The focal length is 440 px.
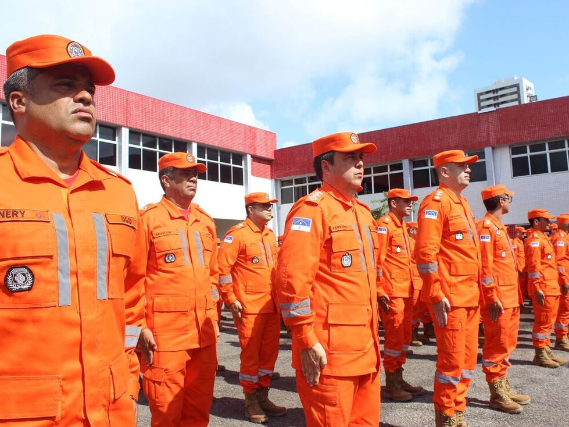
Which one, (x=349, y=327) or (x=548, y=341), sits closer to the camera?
(x=349, y=327)

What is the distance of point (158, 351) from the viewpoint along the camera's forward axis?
3667 millimetres

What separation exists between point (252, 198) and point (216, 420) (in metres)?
2.90

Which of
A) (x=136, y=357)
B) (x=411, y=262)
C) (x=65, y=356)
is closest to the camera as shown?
(x=65, y=356)

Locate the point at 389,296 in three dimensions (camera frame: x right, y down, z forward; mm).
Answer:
(1574, 1247, 6563)

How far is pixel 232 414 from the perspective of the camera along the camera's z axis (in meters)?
5.14

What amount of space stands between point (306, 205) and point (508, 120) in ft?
69.9

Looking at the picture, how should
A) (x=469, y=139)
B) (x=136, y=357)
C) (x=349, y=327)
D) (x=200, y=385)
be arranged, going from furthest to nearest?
1. (x=469, y=139)
2. (x=200, y=385)
3. (x=349, y=327)
4. (x=136, y=357)

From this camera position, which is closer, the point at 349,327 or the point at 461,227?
the point at 349,327

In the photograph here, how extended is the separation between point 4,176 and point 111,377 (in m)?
0.90

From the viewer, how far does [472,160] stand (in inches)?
201

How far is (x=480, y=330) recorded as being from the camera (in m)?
10.4

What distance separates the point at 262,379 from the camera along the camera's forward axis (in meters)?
5.27

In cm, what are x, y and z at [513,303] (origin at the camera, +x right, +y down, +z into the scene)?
(269, 106, 512)

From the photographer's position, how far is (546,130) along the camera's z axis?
20099 mm

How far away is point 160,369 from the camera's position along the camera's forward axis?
361 cm

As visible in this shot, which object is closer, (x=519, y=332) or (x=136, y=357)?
(x=136, y=357)

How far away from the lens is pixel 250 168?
27.5 meters

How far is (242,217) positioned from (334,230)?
77.4 ft

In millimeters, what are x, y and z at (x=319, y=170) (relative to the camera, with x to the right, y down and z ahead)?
(279, -345, 3510)

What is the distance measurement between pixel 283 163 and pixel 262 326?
76.4ft

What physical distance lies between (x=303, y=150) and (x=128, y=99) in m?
10.7

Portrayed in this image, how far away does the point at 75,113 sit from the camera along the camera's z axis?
192 cm
